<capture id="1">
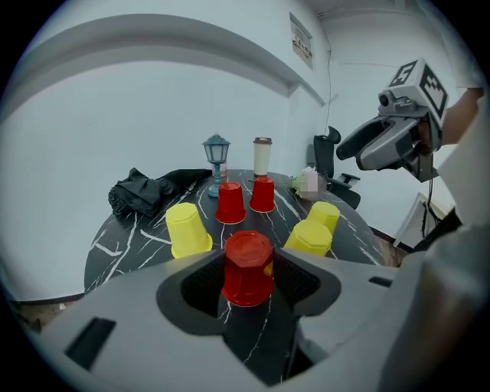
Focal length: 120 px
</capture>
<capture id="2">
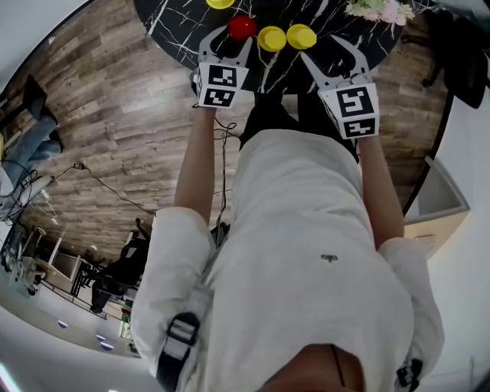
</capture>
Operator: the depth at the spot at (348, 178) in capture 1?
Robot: 118.9 cm
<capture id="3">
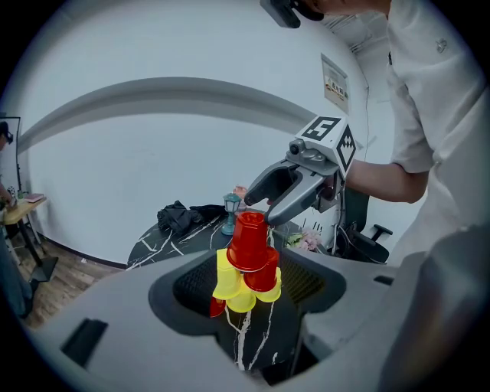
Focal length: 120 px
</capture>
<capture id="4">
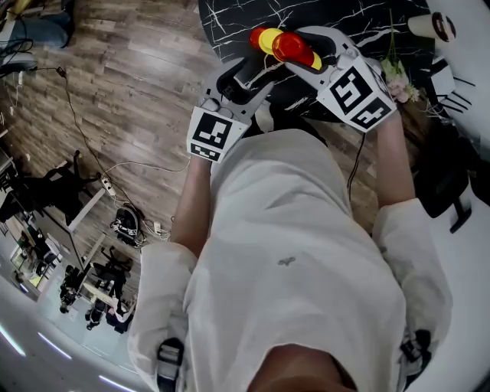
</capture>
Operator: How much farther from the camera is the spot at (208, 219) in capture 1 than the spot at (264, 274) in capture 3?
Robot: 7.6 cm
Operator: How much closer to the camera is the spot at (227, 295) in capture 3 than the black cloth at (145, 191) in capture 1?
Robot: 7.6 cm
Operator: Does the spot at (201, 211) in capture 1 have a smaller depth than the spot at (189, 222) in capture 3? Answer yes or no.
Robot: Yes
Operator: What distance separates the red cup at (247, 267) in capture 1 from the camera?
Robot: 9.8 cm
